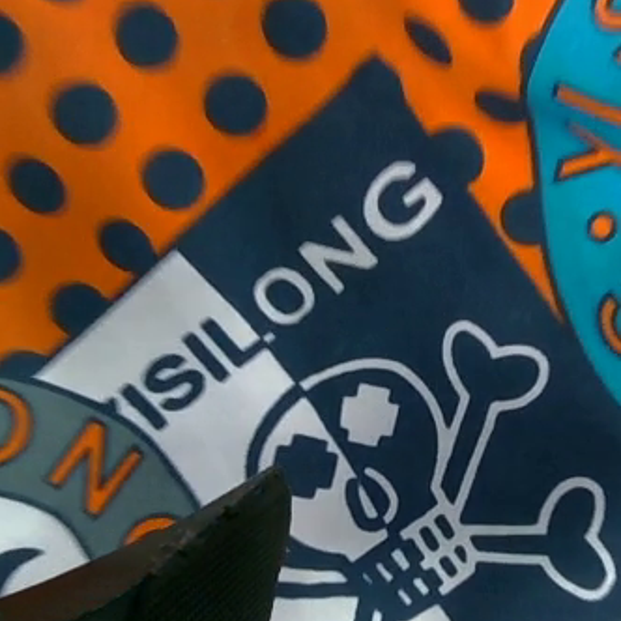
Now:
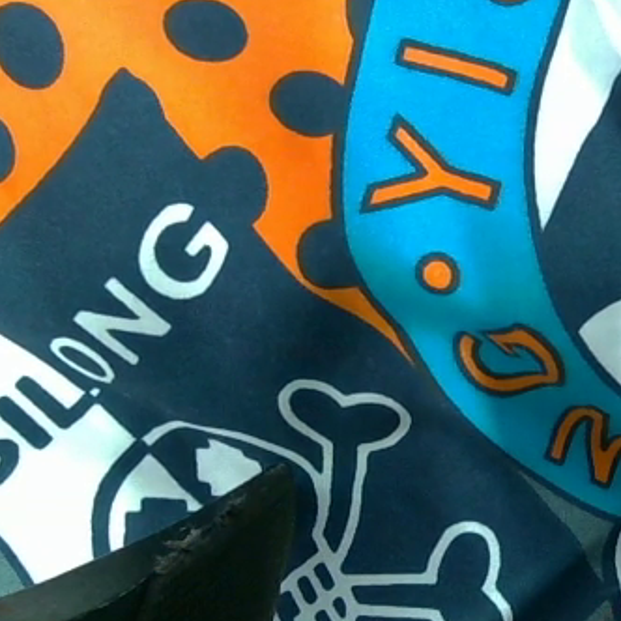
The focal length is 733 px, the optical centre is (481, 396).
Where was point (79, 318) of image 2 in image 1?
[303, 249]
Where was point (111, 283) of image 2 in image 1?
[336, 219]
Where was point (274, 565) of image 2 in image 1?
on the gripper
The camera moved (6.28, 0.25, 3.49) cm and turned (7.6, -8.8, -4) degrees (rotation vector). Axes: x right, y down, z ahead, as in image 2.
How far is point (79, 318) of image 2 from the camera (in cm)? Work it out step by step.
Match in image 1: (303, 249)
Lens distortion: small
Without the rotation = (303, 249) rotated by (-7.6, 8.8, 4) degrees = (428, 343)
Parallax in x = 428 − 79 = 349 px
Pixels from centre = 428 − 481 = -53 px
Depth = (focal length × move right − pixels from centre × move ahead) / parallax = (733 × 6.28 − (-53) × 3.49) / 349 = (4603.24 − (-184.97)) / 349 = 4788.21 / 349 = 13.7 cm
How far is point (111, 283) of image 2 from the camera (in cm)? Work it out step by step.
Match in image 1: (336, 219)
Lens distortion: small
Without the rotation = (336, 219) rotated by (-7.6, 8.8, 4) degrees = (461, 316)
Parallax in x = 461 − 111 = 350 px
Pixels from centre = 461 − 481 = -20 px
Depth = (focal length × move right − pixels from centre × move ahead) / parallax = (733 × 6.28 − (-20) × 3.49) / 350 = (4603.24 − (-69.8)) / 350 = 4673.04 / 350 = 13.4 cm
